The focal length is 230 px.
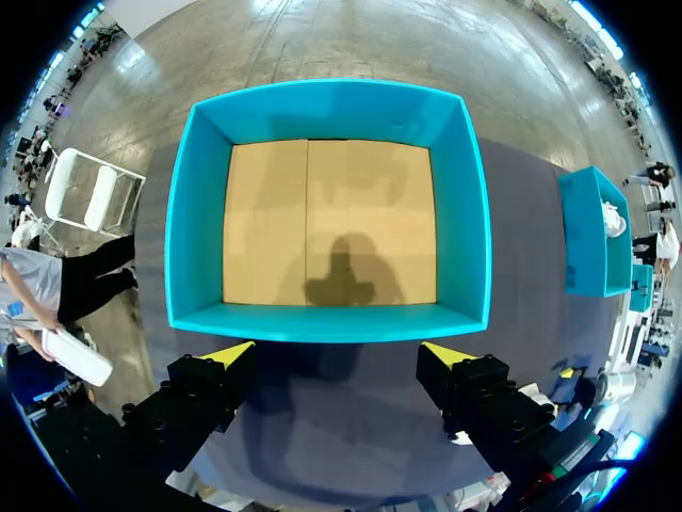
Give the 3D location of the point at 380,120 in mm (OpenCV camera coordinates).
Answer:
(62, -210, 284)

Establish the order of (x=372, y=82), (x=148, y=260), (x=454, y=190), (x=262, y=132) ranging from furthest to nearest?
(x=148, y=260) > (x=262, y=132) > (x=454, y=190) > (x=372, y=82)

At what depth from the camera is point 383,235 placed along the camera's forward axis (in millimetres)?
346

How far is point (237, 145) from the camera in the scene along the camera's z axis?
343 mm

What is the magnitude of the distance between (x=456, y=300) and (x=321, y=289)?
20.1 cm

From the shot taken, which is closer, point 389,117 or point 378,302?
point 389,117

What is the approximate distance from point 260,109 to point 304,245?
0.721 feet

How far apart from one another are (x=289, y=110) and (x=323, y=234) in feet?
0.644

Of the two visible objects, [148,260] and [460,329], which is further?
[148,260]

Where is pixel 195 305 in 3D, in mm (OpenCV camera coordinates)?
(-198, 61, 262)

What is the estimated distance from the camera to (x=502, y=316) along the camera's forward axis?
0.349 m

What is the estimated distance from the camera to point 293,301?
1.130 ft

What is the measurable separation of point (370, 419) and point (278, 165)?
48.4cm

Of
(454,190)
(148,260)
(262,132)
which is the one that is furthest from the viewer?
(148,260)

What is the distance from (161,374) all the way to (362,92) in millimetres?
657

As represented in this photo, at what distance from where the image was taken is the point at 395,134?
321mm

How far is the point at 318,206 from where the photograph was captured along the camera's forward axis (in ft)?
1.133

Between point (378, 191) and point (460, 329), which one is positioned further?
point (378, 191)

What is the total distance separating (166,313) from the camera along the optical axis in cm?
34.7

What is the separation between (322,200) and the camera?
345mm

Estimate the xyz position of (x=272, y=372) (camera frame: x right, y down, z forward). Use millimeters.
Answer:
(-116, 193, 346)

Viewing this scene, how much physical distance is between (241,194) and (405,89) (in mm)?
298

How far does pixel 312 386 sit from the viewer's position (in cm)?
34.7
